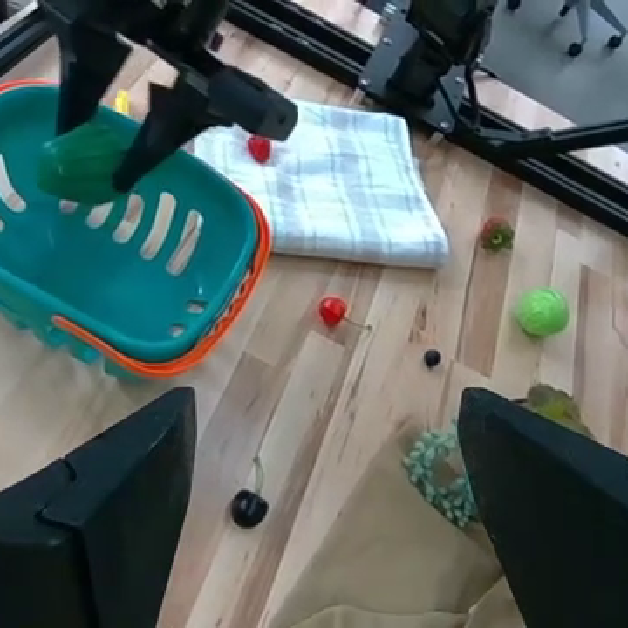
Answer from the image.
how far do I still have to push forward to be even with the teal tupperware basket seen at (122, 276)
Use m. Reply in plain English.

The forward distance from the fingertips along the gripper's pointing direction to the teal tupperware basket seen at (122, 276) is 0.352 m.

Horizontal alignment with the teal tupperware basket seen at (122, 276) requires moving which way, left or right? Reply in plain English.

To center on the teal tupperware basket seen at (122, 276), the arm must translate left.

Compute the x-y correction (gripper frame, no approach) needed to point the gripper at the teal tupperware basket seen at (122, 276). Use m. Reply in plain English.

The in-plane displacement from the gripper axis to the teal tupperware basket seen at (122, 276) amounts to 0.147 m to the left and 0.070 m down.

